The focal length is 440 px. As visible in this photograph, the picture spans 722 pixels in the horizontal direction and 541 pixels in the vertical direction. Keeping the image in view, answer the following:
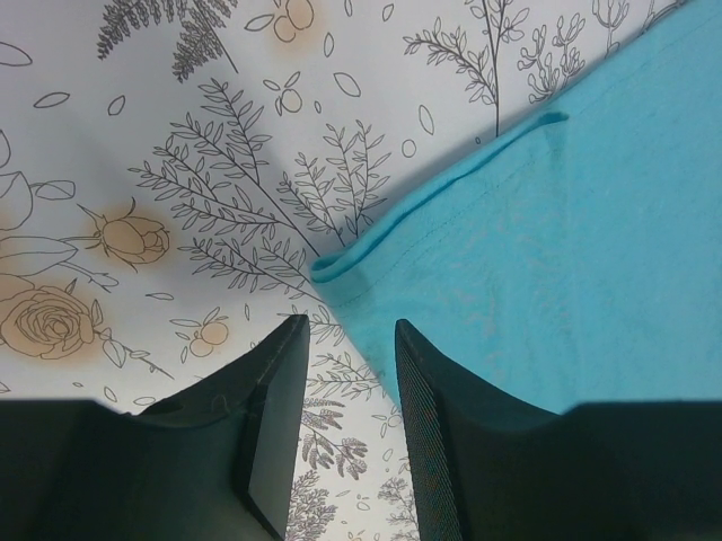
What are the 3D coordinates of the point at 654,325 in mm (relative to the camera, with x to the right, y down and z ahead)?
(185, 31, 268)

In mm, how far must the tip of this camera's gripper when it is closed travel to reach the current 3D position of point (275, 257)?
36

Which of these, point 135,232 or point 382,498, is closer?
point 135,232

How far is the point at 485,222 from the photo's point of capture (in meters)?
0.179

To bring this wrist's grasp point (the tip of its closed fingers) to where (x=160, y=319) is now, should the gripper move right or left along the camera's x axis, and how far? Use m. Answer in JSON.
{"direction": "left", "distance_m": 0.065}

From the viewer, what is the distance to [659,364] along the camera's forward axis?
0.959ft

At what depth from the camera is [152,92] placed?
122mm

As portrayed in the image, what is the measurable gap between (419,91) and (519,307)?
11.7 cm

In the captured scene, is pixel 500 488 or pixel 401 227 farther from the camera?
pixel 401 227

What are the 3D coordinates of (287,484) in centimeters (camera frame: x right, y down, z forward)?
(-1.7, 5.4, 11.4)

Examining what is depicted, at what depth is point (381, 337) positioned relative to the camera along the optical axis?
0.183 meters

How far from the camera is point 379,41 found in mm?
137

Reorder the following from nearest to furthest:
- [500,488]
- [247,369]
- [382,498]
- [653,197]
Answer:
[500,488] → [247,369] → [653,197] → [382,498]

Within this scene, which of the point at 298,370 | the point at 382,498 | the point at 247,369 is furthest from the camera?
the point at 382,498

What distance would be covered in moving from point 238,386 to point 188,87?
0.087 m

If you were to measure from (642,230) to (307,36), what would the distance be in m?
0.191

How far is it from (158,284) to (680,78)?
22.6cm

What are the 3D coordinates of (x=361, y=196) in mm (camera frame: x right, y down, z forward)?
(3, -28, 159)

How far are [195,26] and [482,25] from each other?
92 millimetres

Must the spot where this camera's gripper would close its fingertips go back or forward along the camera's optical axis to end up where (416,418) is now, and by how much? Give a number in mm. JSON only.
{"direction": "back", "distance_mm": 53}

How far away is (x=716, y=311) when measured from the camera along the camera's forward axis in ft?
0.945

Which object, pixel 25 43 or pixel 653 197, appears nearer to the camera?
pixel 25 43

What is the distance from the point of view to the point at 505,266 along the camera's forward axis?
19.8cm

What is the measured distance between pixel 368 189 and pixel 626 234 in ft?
0.475

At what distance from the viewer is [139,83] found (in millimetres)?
120

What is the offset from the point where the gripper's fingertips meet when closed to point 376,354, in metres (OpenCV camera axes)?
(0.012, 0.016, 0.038)

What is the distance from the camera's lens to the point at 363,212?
0.533ft
